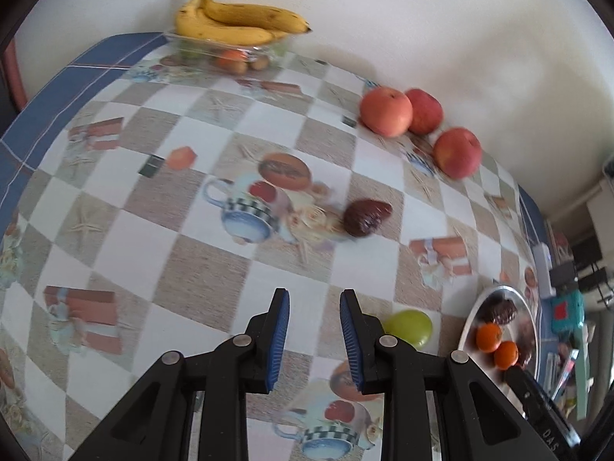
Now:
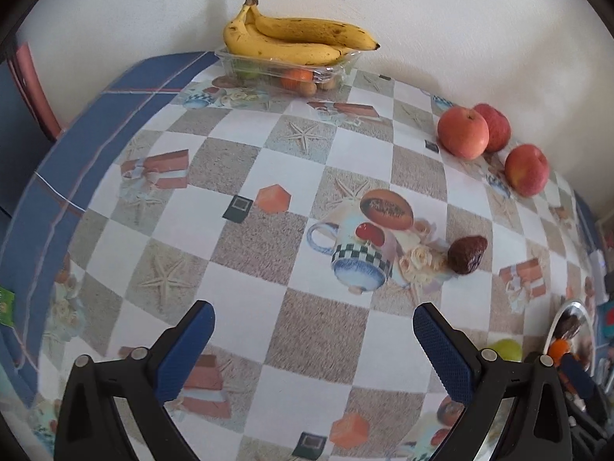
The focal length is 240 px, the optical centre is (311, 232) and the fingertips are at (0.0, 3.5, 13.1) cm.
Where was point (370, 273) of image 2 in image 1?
[256, 226]
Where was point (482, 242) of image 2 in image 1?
[381, 207]
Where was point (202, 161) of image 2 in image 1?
[132, 126]
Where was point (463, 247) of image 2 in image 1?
[355, 207]
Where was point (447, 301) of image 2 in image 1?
[342, 264]
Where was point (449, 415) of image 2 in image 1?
[344, 385]
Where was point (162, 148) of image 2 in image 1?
[104, 116]
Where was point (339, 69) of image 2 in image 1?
[266, 49]
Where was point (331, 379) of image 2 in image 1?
[210, 324]
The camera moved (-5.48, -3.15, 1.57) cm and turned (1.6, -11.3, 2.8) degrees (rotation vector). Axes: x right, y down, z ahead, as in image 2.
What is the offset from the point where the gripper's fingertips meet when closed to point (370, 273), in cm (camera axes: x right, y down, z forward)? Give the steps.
Same point in image 1: (256, 226)
Lens distortion: small
Corrected for the turn = (256, 226) rotated by (-1.6, 11.3, -2.8) degrees = (304, 234)
Parallax in x = 304 - 370 = -66 px
Pixels from centre = 304 - 311 = -7 px
Depth = (focal length * move right - pixels from centre * move ahead) / parallax = (240 * (-5.48) - (-7) * 1.57) / (-66) = (-1315.2 - (-10.99)) / (-66) = -1304.21 / (-66) = 19.8 cm
Right of the camera ≈ 5.0 cm
Down from the camera ≈ 3.5 cm
Offset = (right, down, depth) - fingertips = (5.0, 3.5, 19.8) - (0.0, 3.5, 13.1) = (5.0, 0.0, 6.7) cm
Would closing now pinch that exact spot? no
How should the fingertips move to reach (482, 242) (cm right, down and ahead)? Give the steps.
Same point in image 1: (381, 207)
Lens distortion: too large to triangulate
Depth ≈ 18.4 cm
Right of the camera ≈ 16.1 cm
Down from the camera ≈ 1.0 cm
Offset = (right, down, depth) - fingertips = (16.1, 1.0, 18.4) - (0.0, 3.5, 13.1) = (16.1, -2.5, 5.3) cm
Would closing now pinch that exact spot? no
